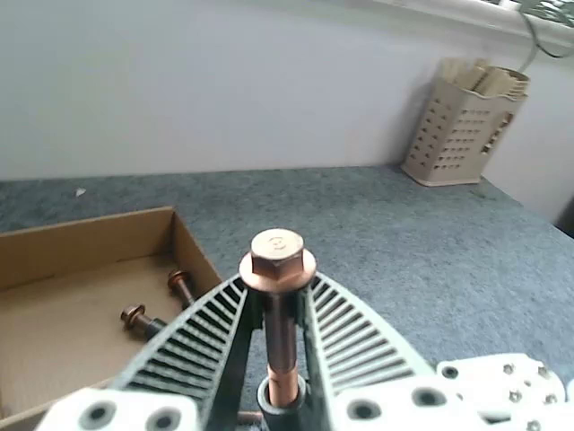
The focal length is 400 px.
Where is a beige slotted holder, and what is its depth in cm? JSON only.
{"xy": [463, 126], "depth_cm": 60.3}
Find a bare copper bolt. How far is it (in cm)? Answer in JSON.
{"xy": [178, 278], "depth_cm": 34.9}
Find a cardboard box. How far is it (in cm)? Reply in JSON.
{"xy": [70, 276], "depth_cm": 33.9}
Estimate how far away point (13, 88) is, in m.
0.391
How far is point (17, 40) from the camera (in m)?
0.369
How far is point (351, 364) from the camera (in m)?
0.088
